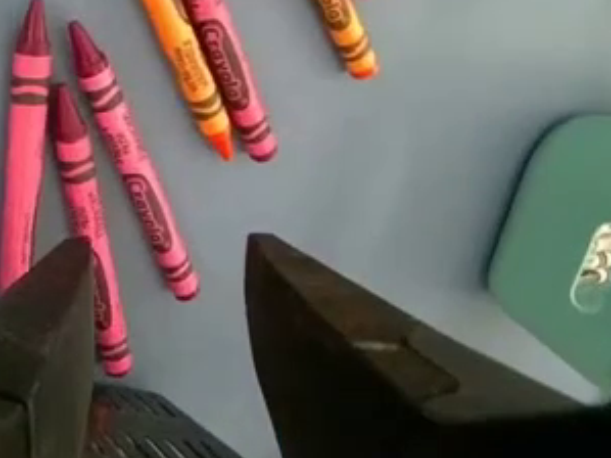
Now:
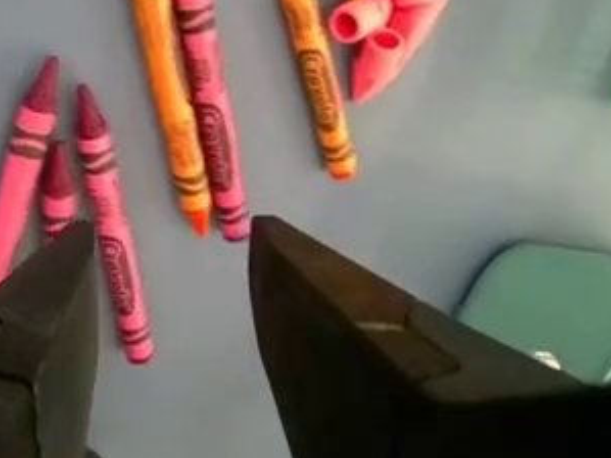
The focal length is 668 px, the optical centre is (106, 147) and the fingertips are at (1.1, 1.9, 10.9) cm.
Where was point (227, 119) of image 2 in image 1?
[231, 33]
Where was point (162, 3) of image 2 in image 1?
out of view
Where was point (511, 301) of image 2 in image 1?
[567, 177]
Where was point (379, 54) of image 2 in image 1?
out of view
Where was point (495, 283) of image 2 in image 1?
[548, 162]
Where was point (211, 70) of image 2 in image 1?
out of view
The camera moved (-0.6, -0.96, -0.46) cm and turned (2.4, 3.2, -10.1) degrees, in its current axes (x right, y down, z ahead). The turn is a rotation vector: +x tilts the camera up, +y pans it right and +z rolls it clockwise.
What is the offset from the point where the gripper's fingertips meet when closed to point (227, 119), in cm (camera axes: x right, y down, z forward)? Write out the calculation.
In image 1: (231, 33)
Lens distortion: small
Corrected for the turn = (231, 33) rotated by (-2.4, -3.2, 10.1) degrees = (208, 82)
Parallax in y = 82 - 119 = -37 px
Pixels from centre = 82 - 147 = -65 px
Depth = (focal length * move down - pixels from centre * move ahead) / parallax = (668 * (-0.96) - (-65) * (-0.46)) / (-37) = (-641.28 - 29.9) / (-37) = -671.18 / (-37) = 18.1 cm
Right of the camera = (x - centre x) * depth / focal length = (227 - 106) * 18.1 / 668 = 3.3 cm
Down from the camera = (y - centre y) * depth / focal length = (119 - 147) * 18.1 / 668 = -0.8 cm
Offset = (right, down, depth) - fingertips = (3.3, -0.8, 18.1) - (1.1, 1.9, 10.9) = (2.2, -2.7, 7.2) cm
If I closed now, would that point be between the fingertips? no
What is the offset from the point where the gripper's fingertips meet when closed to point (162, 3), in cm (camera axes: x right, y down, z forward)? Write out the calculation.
In image 1: out of view, so can't triangulate
Depth: about 15.4 cm
Right of the camera = (x - centre x) * depth / focal length = (162 - 106) * 15.4 / 668 = 1.3 cm
Down from the camera = (y - centre y) * depth / focal length = (3 - 147) * 15.4 / 668 = -3.3 cm
Offset = (right, down, depth) - fingertips = (1.3, -3.3, 15.4) - (1.1, 1.9, 10.9) = (0.2, -5.2, 4.5) cm
If I closed now, would that point be between the fingertips? no
